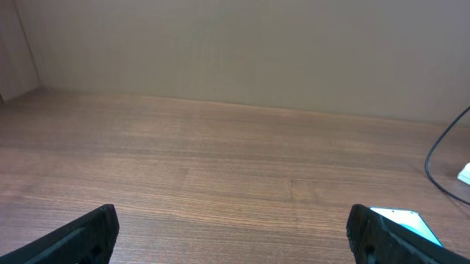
Operator: My fingers vs the phone at column 405, row 217: how far apart, left to right?
Robot: My estimate is 0.232 meters to the right.
Operator: in the cam frame, jaws up or down toward the phone at column 405, row 217
Robot: That's a move down.
Operator: How far away along the pointing direction is the phone at column 405, row 217 from the gripper fingertips?
Robot: 0.167 meters or so.
